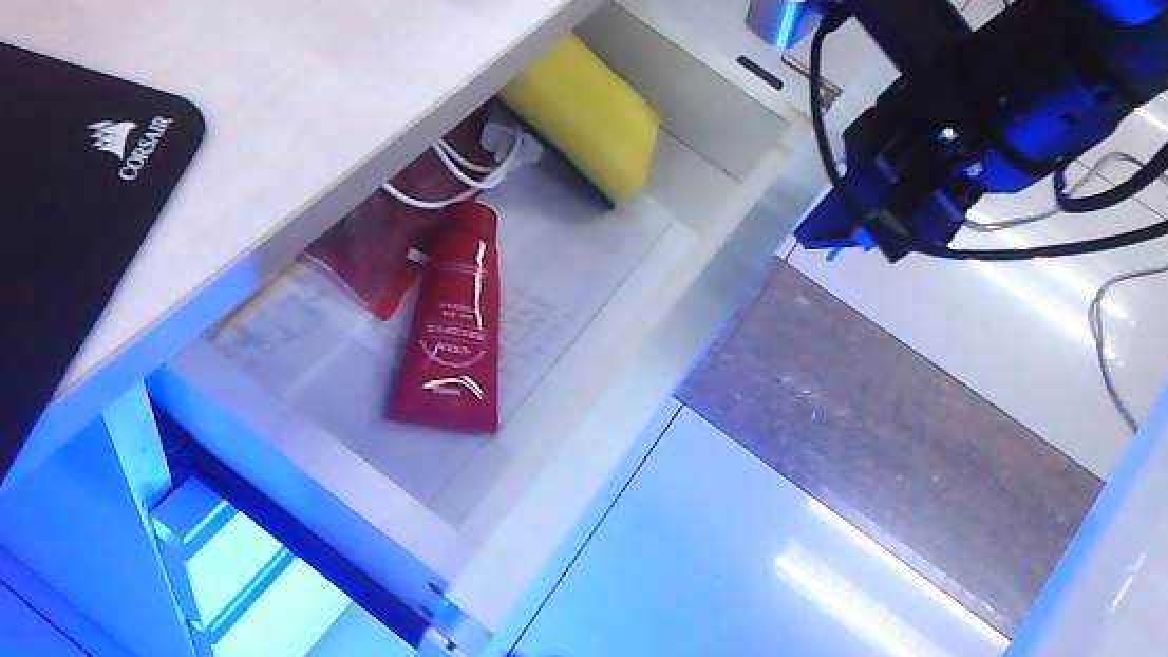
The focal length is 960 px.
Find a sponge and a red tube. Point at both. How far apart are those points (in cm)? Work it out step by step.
Sponge: at (569, 96), depth ≈ 54.1 cm
Red tube: at (446, 381), depth ≈ 47.5 cm
Gap across the image ≈ 16.5 cm
Depth gap = 54.1 - 47.5 = 6.6 cm
Distance = √(gap across the image² + depth gap²) = √(16.5² + 6.6²) = 17.8 cm
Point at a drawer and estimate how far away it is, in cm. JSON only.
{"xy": [324, 360], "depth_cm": 47.5}
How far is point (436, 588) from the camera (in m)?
0.387
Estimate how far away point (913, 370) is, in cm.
138.6
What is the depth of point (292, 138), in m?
0.343
